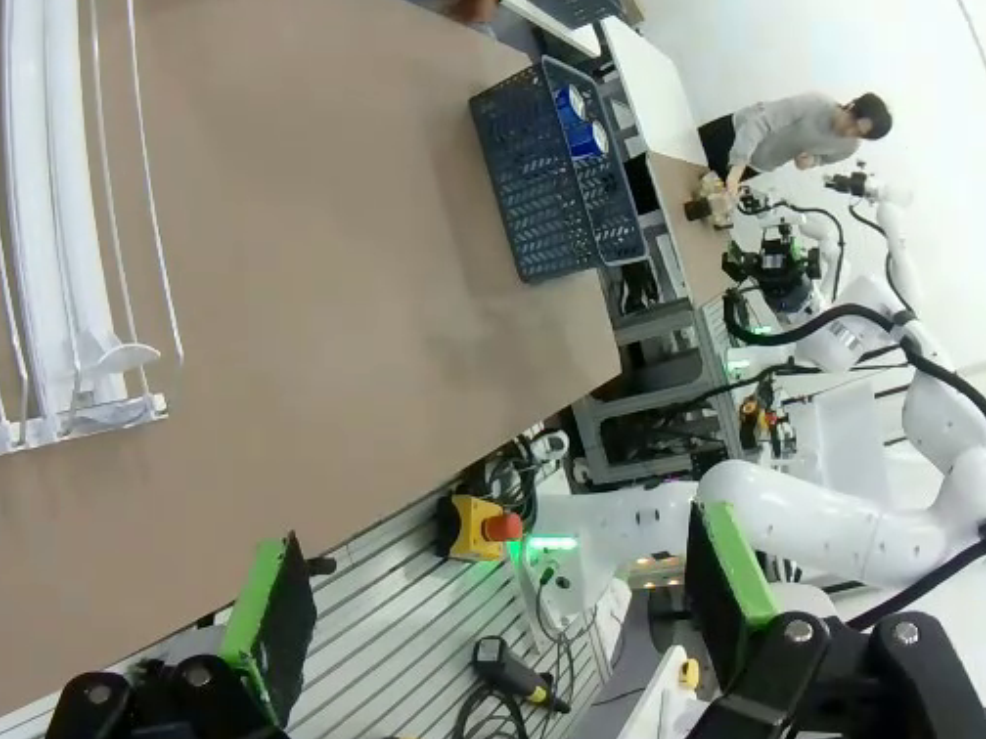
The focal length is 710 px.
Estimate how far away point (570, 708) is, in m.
1.055
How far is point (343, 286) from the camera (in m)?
0.660
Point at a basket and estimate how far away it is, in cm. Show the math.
Location: (570, 214)
Opposite edges: (528, 68), (586, 269)
Size in pixels = √((586 - 528)² + (269 - 68)²) = 209 px
Actual size ≈ 28.3 cm
Depth = focal length · actual size / size in pixels = 710 · 28.3 / 209 = 96.1 cm
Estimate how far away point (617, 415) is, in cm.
306.1
